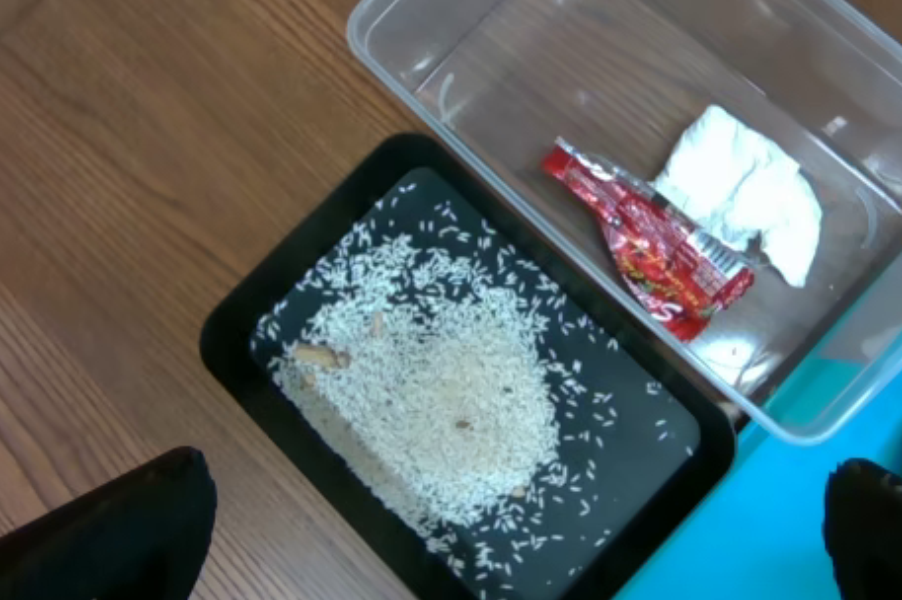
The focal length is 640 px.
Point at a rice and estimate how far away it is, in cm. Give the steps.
Location: (431, 413)
Endpoints: (318, 265), (530, 477)
Size in pixels = √((530 - 318)² + (477 - 265)²) = 300 px
Physical size ≈ 18.9 cm
Distance = focal length × physical size / size in pixels = 640 × 18.9 / 300 = 40.3 cm
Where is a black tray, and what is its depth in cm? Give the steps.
Location: (654, 480)
Endpoints: (297, 230), (635, 568)
Size in pixels = √((635 - 297)² + (568 - 230)²) = 478 px
Physical size ≈ 28.5 cm
Distance = focal length × physical size / size in pixels = 640 × 28.5 / 478 = 38.2 cm
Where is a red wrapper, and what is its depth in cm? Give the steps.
Location: (685, 273)
Endpoints: (549, 155), (722, 308)
Size in pixels = √((722 - 549)² + (308 - 155)²) = 231 px
Physical size ≈ 13.2 cm
Distance = focal length × physical size / size in pixels = 640 × 13.2 / 231 = 36.6 cm
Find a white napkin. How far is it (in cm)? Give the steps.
Location: (733, 184)
Endpoints: (678, 145), (818, 237)
Size in pixels = √((818 - 678)² + (237 - 145)²) = 168 px
Physical size ≈ 9.8 cm
Distance = focal length × physical size / size in pixels = 640 × 9.8 / 168 = 37.3 cm
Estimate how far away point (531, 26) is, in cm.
43.2
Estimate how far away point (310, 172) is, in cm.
42.9
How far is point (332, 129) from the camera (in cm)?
43.3
